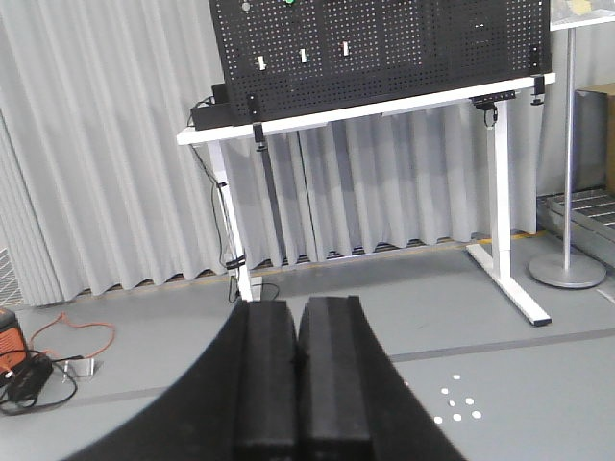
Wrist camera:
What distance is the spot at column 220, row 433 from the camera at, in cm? 6.9cm
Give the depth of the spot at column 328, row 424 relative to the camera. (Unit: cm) 7.6cm
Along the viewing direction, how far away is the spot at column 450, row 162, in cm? 222.5cm
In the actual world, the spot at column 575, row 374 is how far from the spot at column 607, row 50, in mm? 1603mm
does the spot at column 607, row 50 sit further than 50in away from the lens yes
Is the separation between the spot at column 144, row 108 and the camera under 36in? no
